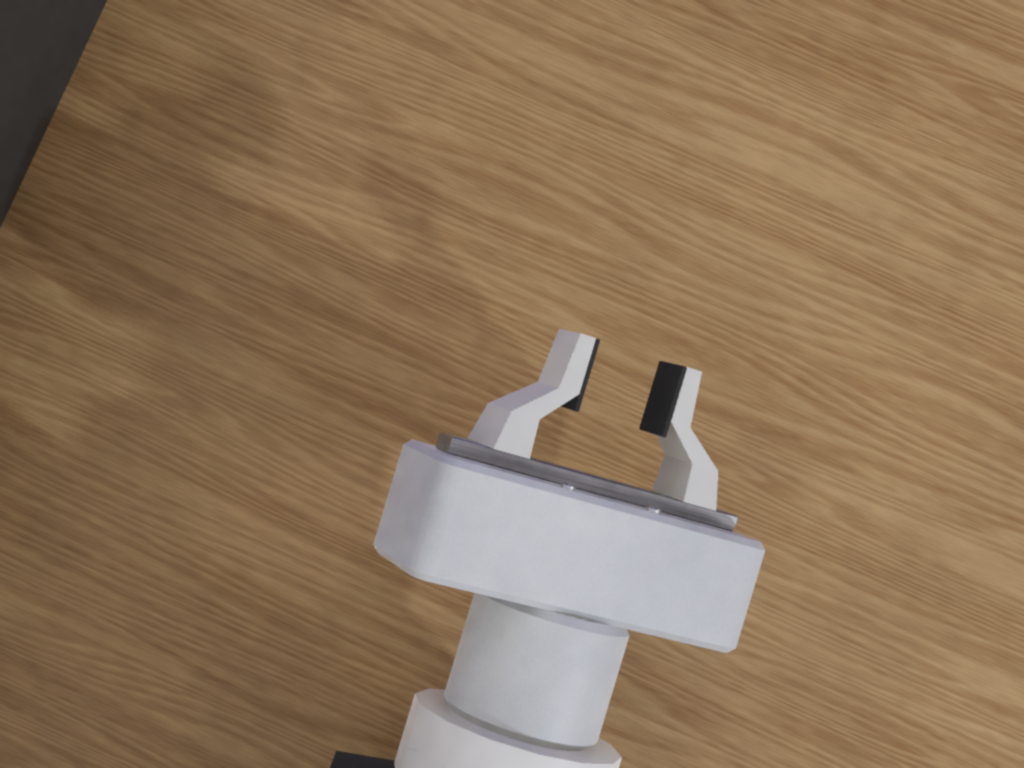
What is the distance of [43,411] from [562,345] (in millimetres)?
232

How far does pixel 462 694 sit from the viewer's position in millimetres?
577

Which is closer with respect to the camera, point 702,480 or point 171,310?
point 702,480

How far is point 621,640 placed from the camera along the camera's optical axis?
58.1 centimetres

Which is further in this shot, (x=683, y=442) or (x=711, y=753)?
(x=711, y=753)

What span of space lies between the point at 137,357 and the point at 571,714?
242 millimetres

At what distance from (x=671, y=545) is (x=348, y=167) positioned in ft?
0.720

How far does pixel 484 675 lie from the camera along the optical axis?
0.572 metres

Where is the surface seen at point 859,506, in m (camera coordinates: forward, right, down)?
(0.684, 0.140, 0.050)

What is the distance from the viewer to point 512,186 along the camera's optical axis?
27.30 inches

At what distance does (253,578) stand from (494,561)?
0.525 feet

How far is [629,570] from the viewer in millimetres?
577

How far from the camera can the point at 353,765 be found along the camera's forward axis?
58.8cm

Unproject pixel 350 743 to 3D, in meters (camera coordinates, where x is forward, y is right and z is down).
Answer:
(0.677, -0.065, 0.144)

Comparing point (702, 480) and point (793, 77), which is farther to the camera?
point (793, 77)

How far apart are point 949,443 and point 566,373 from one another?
7.70 inches

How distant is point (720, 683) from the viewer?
2.227 feet

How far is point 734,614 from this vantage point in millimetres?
595

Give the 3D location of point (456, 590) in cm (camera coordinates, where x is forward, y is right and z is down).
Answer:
(68.1, -2.2, 8.3)

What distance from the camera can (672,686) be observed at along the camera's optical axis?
679 mm
